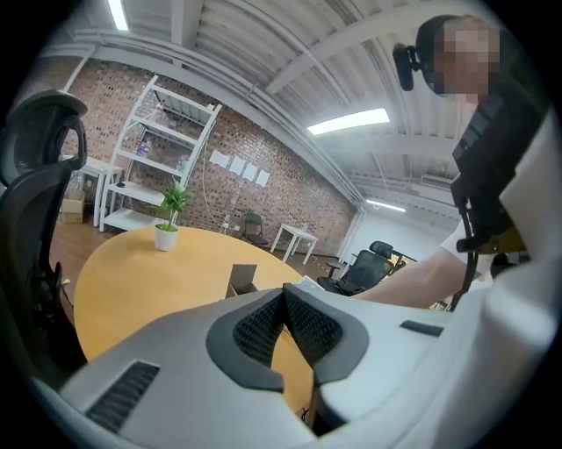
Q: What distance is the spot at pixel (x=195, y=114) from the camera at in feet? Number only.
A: 4.2
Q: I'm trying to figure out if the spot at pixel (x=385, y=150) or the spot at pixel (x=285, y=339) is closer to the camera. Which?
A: spot at pixel (x=285, y=339)
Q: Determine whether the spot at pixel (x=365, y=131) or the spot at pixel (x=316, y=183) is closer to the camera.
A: spot at pixel (x=365, y=131)
